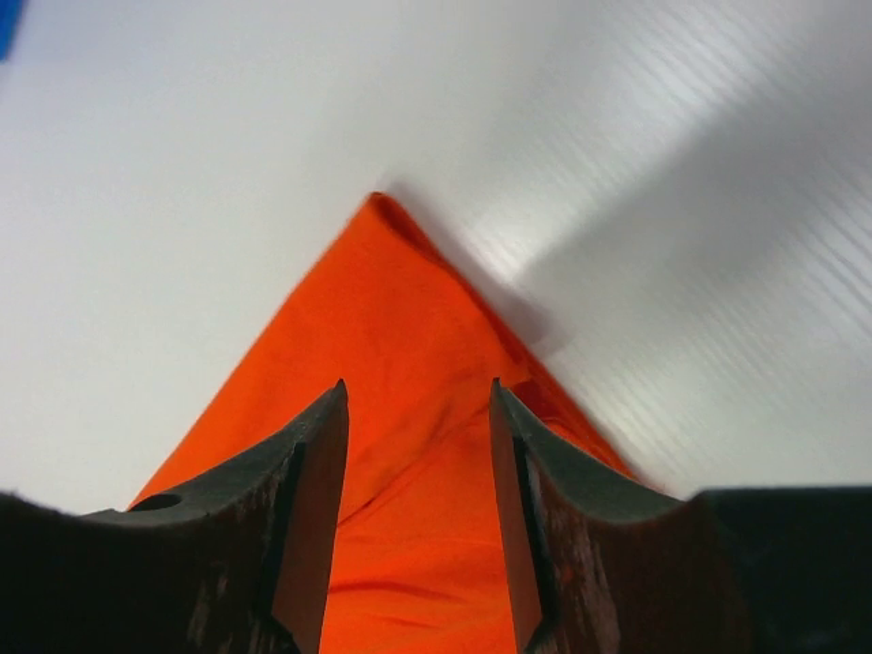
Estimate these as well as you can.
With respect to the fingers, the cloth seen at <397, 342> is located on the left.
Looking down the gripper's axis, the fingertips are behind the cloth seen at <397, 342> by 6.4cm.
